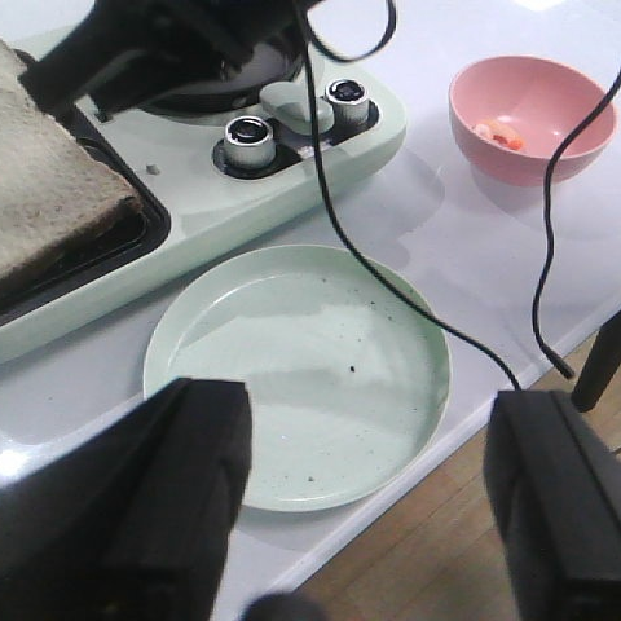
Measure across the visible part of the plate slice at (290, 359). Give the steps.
Physical size ~ 17.8 cm
Opposite edges: (210, 272), (395, 474)
Size in the image = sqrt((395 - 210)**2 + (474 - 272)**2) = 274 px
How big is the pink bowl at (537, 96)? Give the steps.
Physical size ~ 10.6 cm
Opposite edges: (460, 72), (560, 142)
Size in the image = sqrt((560 - 460)**2 + (142 - 72)**2) = 122 px
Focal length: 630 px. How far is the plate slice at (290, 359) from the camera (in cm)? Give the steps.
Distance = focal length * physical size / size in the image = 630 * 17.8 / 274 = 40.9 cm
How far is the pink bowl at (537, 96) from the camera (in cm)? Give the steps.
Distance = focal length * physical size / size in the image = 630 * 10.6 / 122 = 54.7 cm
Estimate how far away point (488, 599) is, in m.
1.06
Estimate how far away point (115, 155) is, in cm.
42.6
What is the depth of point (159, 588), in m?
0.07
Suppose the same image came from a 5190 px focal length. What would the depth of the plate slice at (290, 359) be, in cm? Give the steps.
Distance = focal length * physical size / size in the image = 5190 * 17.8 / 274 = 337.2 cm
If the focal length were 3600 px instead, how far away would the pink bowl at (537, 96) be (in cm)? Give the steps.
Distance = focal length * physical size / size in the image = 3600 * 10.6 / 122 = 312.8 cm
